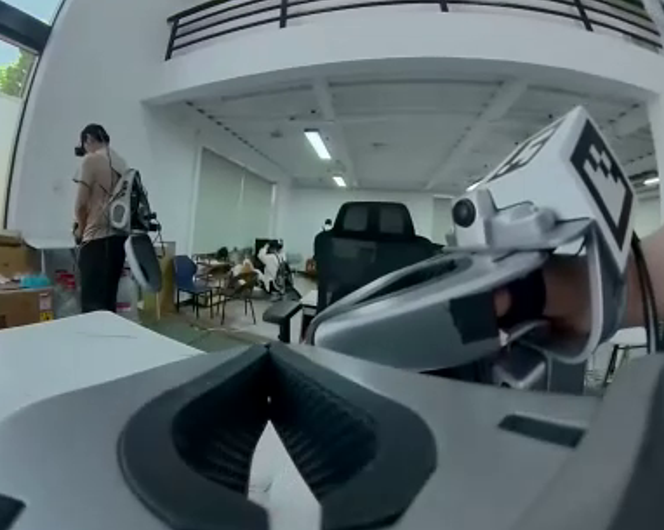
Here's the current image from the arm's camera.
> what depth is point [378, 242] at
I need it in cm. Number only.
113.3
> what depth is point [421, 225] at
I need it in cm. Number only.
523.7
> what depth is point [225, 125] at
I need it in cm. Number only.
329.8
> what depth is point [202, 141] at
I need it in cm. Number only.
302.1
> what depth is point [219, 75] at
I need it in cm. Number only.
177.3
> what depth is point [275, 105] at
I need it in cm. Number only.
270.2
